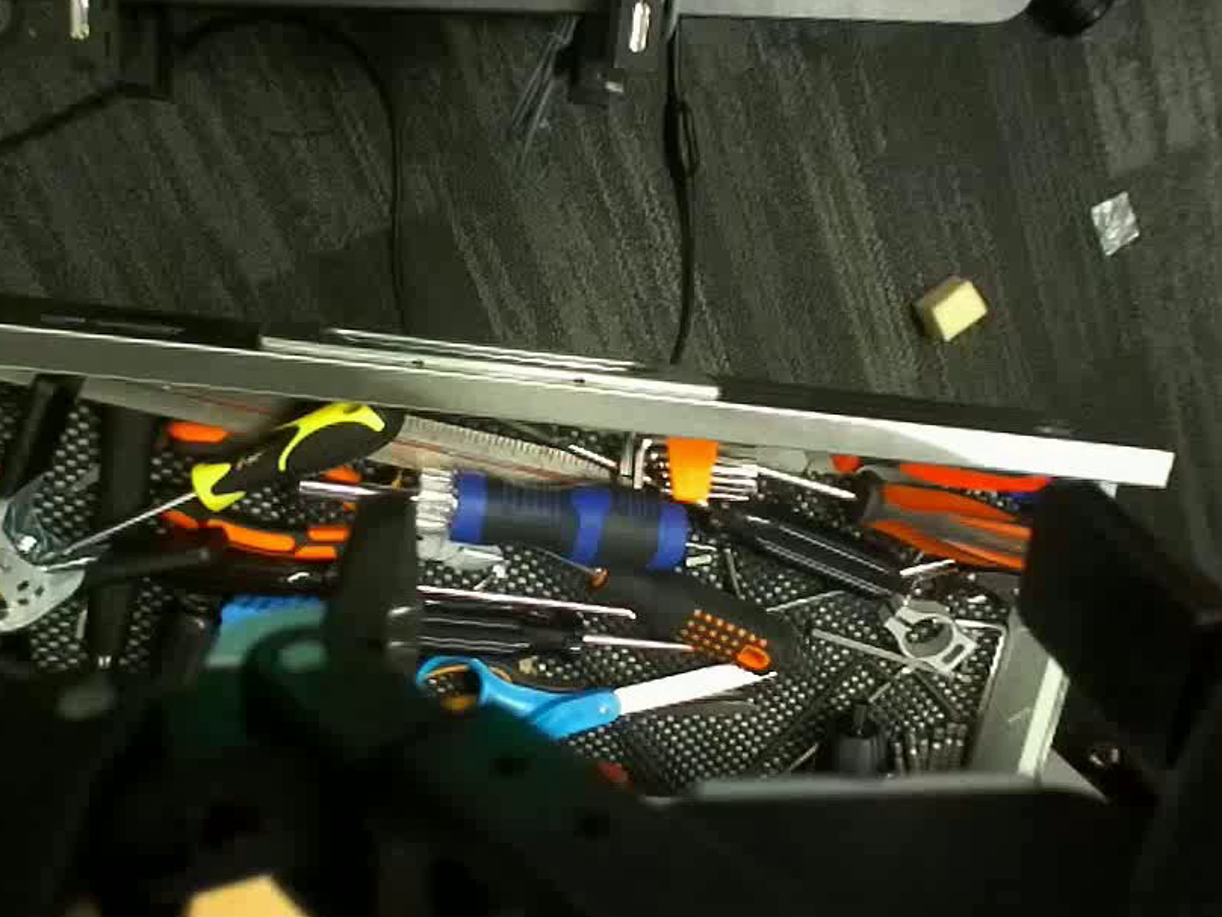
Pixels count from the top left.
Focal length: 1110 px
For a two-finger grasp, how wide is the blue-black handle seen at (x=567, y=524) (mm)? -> Somewhere near 36 millimetres.
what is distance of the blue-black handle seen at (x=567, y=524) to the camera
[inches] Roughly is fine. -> Approximately 21 inches.
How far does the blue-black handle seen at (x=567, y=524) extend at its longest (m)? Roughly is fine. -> Maybe 0.12 metres.
